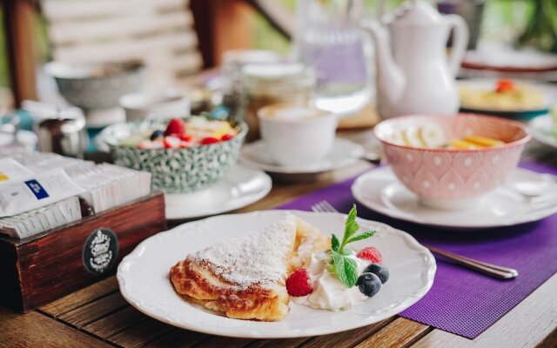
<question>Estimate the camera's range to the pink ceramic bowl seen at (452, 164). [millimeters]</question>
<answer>Roughly 1016 millimeters</answer>
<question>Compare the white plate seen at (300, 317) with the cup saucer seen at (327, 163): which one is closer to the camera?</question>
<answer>The white plate</answer>
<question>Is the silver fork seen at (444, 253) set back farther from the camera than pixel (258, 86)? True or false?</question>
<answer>False</answer>
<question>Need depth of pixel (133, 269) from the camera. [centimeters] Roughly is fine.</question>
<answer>Roughly 89 centimeters</answer>
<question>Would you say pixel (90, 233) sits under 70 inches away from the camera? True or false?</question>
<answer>True</answer>
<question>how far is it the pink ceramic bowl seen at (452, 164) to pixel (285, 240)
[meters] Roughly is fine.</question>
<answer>Roughly 0.20 meters</answer>
